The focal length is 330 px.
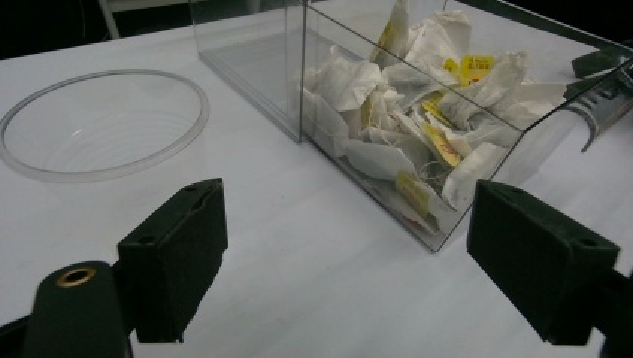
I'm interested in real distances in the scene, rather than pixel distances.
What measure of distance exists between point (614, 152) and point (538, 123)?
0.765 ft

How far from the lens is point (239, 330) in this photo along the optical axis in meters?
0.161

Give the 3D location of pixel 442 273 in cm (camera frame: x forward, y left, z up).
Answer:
(19.0, -7.4, -5.6)

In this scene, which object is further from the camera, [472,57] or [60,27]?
[60,27]

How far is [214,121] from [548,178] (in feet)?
0.913

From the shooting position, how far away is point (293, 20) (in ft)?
0.658

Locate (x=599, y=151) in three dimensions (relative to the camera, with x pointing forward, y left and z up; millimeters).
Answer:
(285, -251, 25)

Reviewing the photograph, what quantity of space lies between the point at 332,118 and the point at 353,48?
0.054 m

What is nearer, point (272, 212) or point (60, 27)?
point (272, 212)

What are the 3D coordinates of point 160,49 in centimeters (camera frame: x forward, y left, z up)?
(36.1, 17.5, 14.5)

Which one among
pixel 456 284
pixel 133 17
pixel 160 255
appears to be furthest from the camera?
pixel 133 17

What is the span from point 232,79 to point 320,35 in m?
0.146

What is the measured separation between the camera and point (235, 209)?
0.700 ft

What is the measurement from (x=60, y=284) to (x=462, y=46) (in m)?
0.293

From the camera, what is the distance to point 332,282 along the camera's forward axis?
0.596 feet

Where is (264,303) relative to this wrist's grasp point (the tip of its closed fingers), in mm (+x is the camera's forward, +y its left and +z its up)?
(58, 37, -58)

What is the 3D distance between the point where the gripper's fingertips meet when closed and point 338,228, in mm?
98

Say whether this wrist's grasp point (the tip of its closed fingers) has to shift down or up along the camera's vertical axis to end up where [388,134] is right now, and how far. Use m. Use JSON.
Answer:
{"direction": "up", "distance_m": 0.035}

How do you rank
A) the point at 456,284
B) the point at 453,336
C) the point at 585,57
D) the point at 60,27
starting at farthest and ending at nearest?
the point at 60,27, the point at 585,57, the point at 456,284, the point at 453,336

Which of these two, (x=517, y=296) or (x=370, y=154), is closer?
(x=517, y=296)

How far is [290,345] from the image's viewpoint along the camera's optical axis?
15.7cm

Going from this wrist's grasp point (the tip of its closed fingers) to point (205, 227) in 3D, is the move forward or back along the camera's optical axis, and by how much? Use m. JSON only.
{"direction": "back", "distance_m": 0.032}

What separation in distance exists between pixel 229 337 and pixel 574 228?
0.148 m

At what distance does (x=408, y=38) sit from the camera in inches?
9.82

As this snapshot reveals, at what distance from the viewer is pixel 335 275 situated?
18.5 cm

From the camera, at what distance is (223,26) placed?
11.01 inches

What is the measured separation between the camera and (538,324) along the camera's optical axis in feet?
0.232
